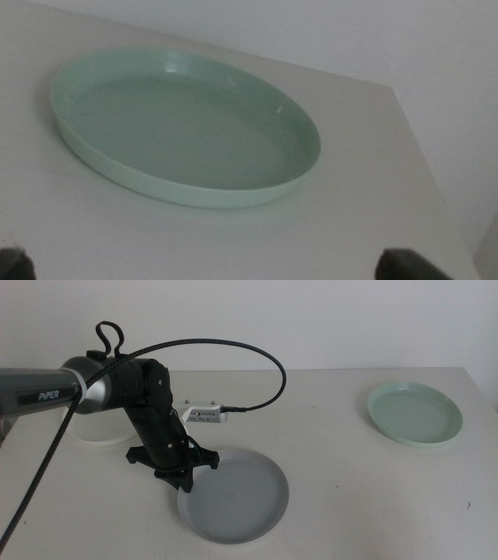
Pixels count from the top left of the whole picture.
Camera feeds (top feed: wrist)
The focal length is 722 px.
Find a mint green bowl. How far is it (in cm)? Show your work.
Pixel: (185, 128)
Edges: (51, 91), (313, 164)
Span in the image = √((313 - 51)² + (164 - 91)²) = 272 px
True span ≈ 18.2 cm
Depth = focal length · true span / span in the image = 722 · 18.2 / 272 = 48.3 cm
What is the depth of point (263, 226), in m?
0.42
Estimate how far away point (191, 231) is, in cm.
40.5
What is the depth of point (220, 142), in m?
0.50
